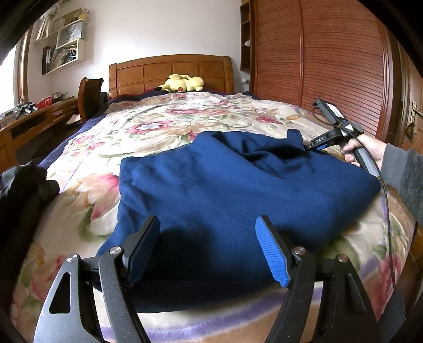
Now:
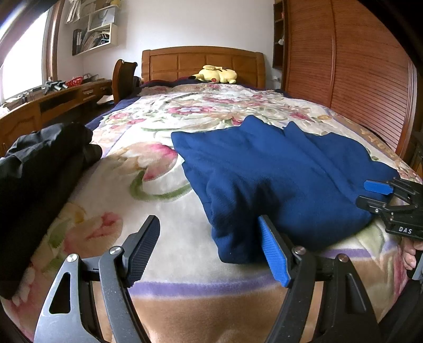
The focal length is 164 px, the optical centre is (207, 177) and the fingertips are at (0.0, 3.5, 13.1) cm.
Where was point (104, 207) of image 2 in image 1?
[56, 249]
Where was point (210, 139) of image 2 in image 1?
[156, 164]
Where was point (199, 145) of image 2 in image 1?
[137, 177]
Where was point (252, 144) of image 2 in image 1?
[197, 164]
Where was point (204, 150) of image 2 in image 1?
[140, 183]
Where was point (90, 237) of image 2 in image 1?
[48, 280]
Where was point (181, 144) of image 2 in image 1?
[125, 176]
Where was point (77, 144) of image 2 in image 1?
[31, 186]
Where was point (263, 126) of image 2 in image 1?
[213, 142]
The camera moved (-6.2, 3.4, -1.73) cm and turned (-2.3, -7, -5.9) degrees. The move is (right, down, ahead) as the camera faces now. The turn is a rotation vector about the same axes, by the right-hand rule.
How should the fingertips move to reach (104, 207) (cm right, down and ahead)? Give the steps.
Match in image 1: (56, 249)
Lens distortion: too large to triangulate
Estimated depth ≈ 18.5 cm
Right of the camera ≈ -13.8 cm
Down from the camera ≈ 3.9 cm
From the fingertips = (right, down, depth) − fingertips = (-13.8, 3.9, 18.5) − (0.0, 3.5, 13.1) = (-13.8, 0.4, 5.4) cm
Between the fingers? no
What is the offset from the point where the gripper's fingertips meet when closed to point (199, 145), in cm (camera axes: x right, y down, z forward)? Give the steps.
Match in image 1: (137, 177)
Lens distortion: too large to triangulate
Estimated depth ≈ 26.9 cm
Right of the camera ≈ -1.3 cm
Down from the camera ≈ -5.4 cm
From the fingertips = (right, down, depth) − fingertips = (-1.3, -5.4, 26.9) − (0.0, 3.5, 13.1) = (-1.3, -8.9, 13.8) cm
Between the fingers? no
